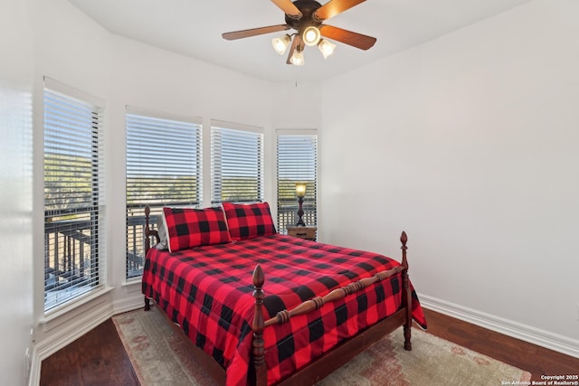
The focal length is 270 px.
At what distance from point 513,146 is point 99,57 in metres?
4.10

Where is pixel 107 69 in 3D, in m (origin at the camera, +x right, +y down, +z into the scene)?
(-1.90, -1.29, 2.86)

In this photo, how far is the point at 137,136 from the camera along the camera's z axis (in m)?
3.11

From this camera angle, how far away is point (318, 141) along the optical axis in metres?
4.26

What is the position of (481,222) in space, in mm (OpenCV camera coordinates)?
(1902, 295, 2711)

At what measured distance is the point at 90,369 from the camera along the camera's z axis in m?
2.03

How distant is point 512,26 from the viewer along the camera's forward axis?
2.51m

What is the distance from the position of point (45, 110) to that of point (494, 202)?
160 inches

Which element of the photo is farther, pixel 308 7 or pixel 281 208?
pixel 281 208

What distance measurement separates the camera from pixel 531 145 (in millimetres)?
2420

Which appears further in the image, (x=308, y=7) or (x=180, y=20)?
(x=180, y=20)

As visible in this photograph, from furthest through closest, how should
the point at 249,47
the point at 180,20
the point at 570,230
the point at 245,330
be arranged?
the point at 249,47 → the point at 180,20 → the point at 570,230 → the point at 245,330

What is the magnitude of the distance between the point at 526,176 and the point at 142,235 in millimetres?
3936

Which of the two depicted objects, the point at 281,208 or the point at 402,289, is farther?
the point at 281,208

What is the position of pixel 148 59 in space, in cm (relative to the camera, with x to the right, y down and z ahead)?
(-161, -154, 314)

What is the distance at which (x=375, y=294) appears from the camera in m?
2.01

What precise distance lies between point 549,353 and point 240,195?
356 centimetres

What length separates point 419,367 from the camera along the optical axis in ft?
6.66

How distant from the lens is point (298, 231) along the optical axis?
3.87 meters

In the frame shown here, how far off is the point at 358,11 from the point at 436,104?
132 centimetres

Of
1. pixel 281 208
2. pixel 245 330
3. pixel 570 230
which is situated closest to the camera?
pixel 245 330

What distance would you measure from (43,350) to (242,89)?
350cm

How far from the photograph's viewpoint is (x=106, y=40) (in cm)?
284
